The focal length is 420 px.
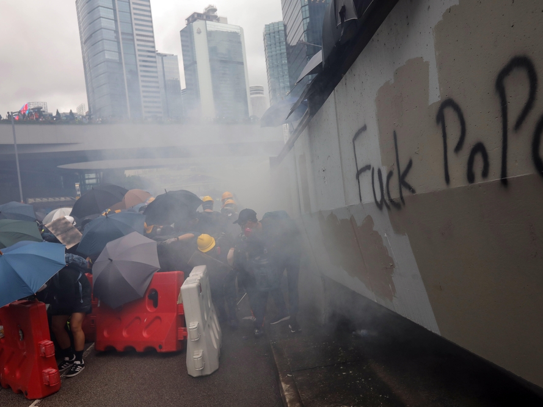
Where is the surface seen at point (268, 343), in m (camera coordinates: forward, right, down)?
(4.72, -0.03, 1.58)

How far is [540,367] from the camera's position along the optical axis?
155cm

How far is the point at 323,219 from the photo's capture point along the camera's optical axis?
4.44 meters

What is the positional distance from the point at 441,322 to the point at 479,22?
148cm

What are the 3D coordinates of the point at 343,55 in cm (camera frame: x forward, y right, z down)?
(315, 55, -111)

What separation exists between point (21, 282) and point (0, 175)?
36.4m

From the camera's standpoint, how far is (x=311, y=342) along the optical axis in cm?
444

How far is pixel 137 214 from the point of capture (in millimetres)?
6316

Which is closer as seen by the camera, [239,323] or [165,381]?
[165,381]

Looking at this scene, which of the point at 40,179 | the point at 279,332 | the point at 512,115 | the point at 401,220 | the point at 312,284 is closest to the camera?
the point at 512,115

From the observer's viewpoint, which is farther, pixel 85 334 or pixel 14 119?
pixel 14 119

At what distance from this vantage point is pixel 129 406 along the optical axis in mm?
3477

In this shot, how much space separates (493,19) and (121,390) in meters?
3.91

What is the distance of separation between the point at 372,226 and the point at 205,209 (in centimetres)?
527

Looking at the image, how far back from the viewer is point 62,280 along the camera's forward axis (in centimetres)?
417

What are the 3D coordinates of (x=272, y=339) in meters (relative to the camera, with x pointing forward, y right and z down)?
(4.65, 0.01, 1.51)

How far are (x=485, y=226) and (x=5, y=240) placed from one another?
5.31 metres

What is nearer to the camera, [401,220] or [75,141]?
[401,220]

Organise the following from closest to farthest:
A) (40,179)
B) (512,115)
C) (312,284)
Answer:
(512,115)
(312,284)
(40,179)

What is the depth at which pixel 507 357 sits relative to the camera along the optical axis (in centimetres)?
172

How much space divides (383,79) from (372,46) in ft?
0.94

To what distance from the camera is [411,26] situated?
6.70 feet

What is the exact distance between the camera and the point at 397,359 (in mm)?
3759
